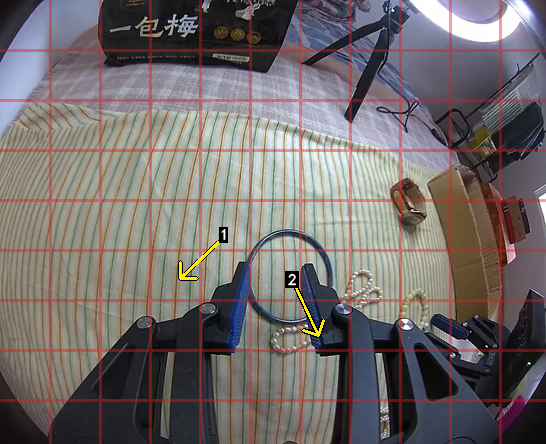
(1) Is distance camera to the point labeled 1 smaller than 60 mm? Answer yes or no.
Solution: no
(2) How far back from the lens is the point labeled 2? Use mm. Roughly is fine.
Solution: 67 mm
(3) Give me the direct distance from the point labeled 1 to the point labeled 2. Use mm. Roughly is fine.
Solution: 91 mm
